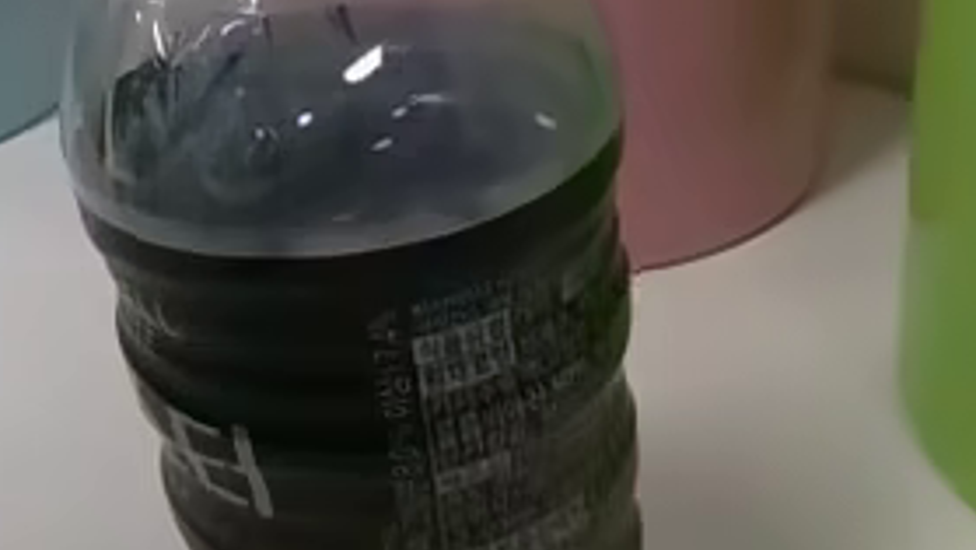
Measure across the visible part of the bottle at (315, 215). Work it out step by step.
True size ≈ 6.2 cm
Opposite edges: (87, 227), (618, 201)
Size in the image = √((618 - 87)² + (227 - 201)²) = 532 px
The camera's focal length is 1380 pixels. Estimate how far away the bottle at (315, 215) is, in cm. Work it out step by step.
Depth = focal length · true size / size in the image = 1380 · 6.2 / 532 = 16.1 cm
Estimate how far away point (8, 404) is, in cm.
32.2
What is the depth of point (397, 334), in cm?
15.2
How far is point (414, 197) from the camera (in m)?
0.146
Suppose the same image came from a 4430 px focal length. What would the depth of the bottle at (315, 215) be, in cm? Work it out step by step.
Depth = focal length · true size / size in the image = 4430 · 6.2 / 532 = 51.6 cm
